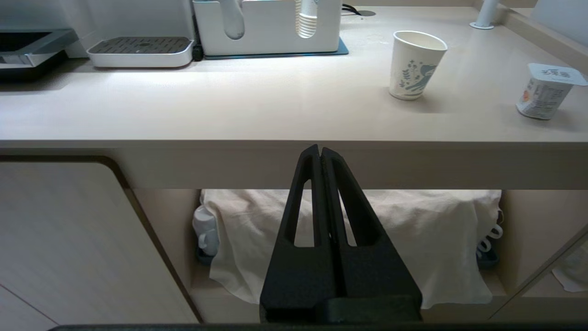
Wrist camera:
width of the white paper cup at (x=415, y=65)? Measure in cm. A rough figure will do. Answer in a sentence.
The width across the white paper cup at (x=415, y=65) works out to 7 centimetres.
